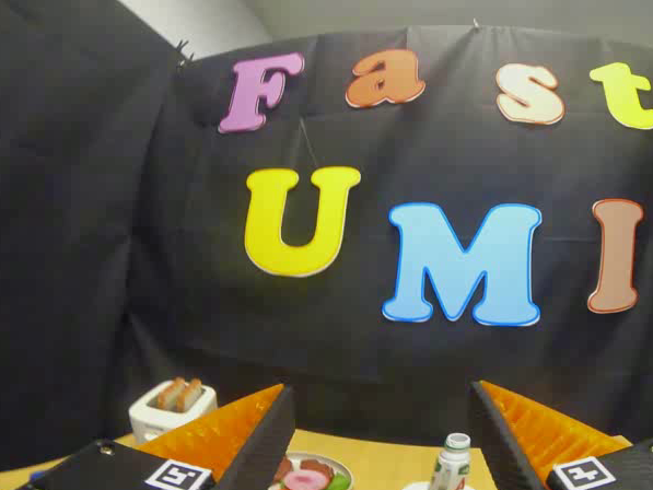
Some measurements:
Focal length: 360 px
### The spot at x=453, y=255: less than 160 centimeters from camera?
yes

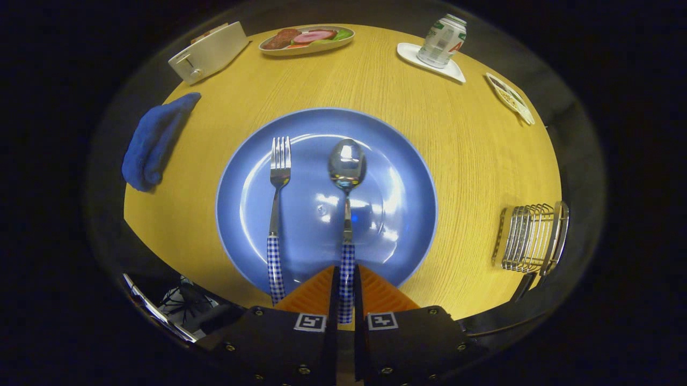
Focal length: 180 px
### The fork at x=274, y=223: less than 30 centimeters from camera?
yes

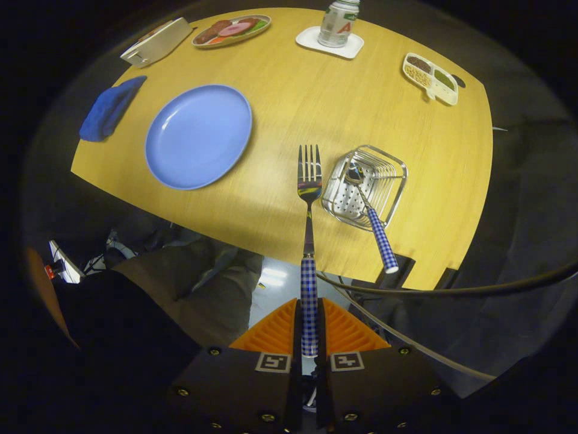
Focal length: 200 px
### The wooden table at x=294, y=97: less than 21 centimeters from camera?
no

